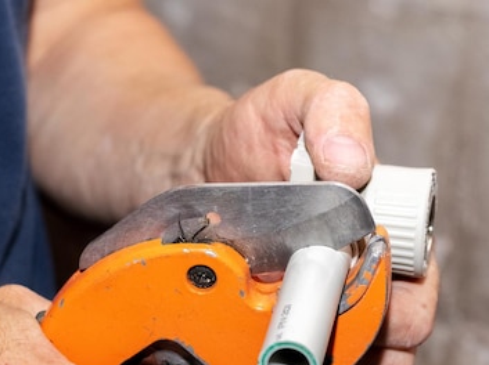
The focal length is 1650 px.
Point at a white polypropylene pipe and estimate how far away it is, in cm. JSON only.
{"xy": [304, 320], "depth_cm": 51.8}
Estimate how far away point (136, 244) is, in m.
0.57
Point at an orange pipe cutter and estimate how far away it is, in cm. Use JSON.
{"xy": [218, 299], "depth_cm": 55.7}
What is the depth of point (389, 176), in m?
0.60
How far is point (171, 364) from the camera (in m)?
0.59
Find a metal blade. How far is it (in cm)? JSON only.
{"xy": [245, 221], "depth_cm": 56.4}
